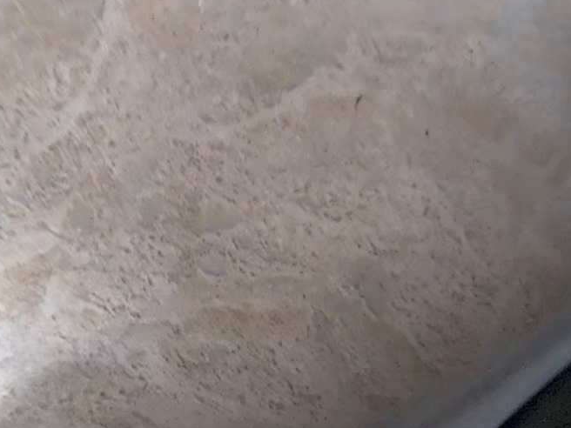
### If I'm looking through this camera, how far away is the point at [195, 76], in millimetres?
139

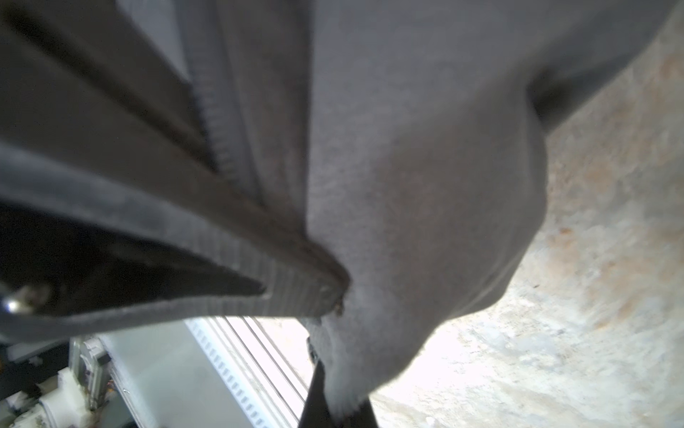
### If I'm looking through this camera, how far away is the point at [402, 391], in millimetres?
210

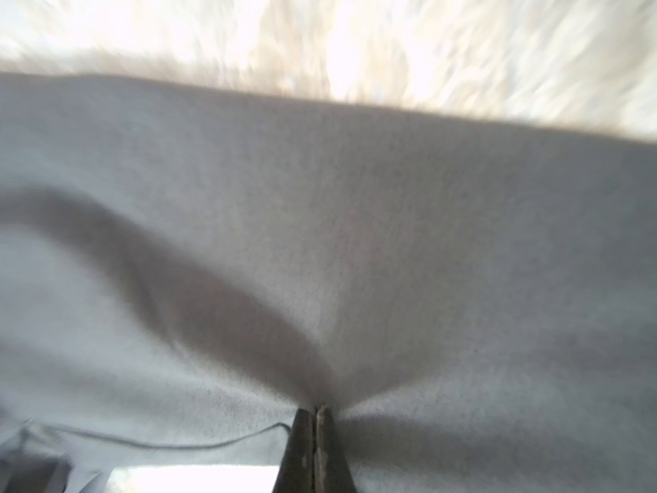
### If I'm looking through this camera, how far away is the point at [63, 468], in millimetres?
140

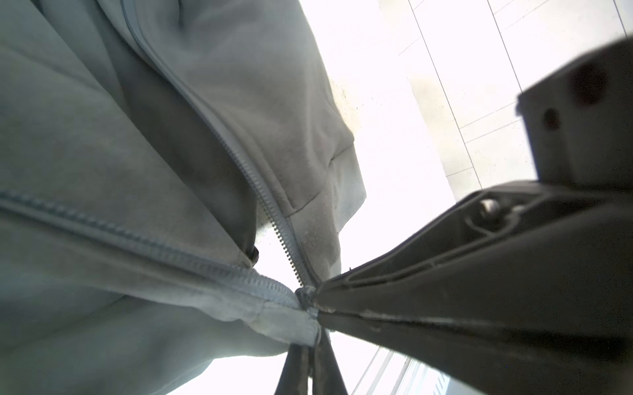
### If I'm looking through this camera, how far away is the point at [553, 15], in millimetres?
416

